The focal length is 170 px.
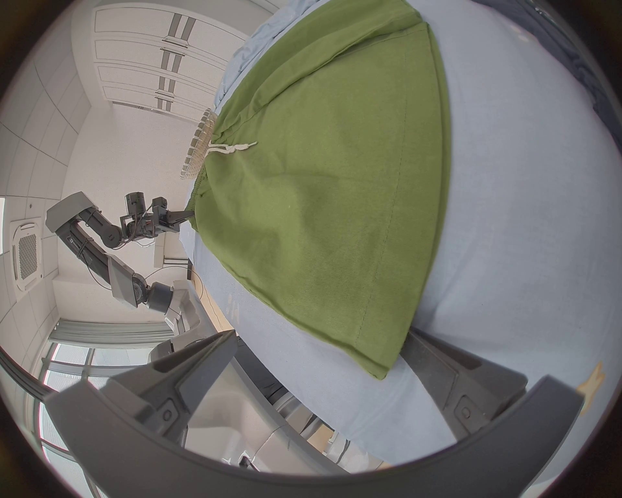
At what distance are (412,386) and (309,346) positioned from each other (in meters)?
0.074

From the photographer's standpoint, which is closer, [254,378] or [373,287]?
[373,287]

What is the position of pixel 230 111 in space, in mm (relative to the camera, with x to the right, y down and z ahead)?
(-155, -268, 251)

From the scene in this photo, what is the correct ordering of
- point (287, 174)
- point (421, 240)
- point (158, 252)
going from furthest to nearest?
point (158, 252)
point (287, 174)
point (421, 240)

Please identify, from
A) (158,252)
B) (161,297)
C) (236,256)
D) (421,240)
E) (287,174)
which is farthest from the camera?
(158,252)

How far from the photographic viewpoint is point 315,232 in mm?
104

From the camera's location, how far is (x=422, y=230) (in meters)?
0.067

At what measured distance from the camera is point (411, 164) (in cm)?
7.2

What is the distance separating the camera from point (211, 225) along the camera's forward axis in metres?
0.244

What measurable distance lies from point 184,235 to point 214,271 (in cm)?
66.3

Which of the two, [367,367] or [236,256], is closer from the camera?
[367,367]

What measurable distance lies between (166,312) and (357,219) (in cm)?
54.6

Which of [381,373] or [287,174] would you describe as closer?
[381,373]

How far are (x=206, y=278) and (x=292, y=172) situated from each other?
298 mm

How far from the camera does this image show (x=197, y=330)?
0.244 m

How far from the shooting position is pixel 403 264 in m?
0.070

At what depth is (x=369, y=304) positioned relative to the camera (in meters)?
0.080

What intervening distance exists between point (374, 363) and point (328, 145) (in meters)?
0.146

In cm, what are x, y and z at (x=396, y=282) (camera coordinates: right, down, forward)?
(4.0, 1.5, 7.1)

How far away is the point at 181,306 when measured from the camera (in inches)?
14.23

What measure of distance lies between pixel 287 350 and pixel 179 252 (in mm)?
3720

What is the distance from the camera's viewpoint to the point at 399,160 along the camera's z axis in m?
0.077

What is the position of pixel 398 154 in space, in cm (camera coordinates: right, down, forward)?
(4.8, -5.1, 7.7)
